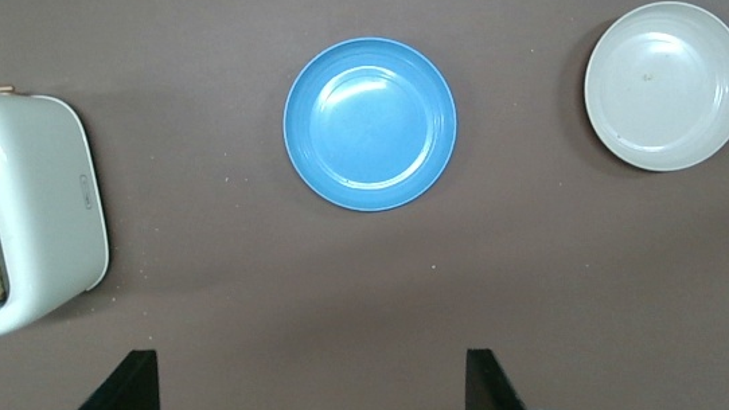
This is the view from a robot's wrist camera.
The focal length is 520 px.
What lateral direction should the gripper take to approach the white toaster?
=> left
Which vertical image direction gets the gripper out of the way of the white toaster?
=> down
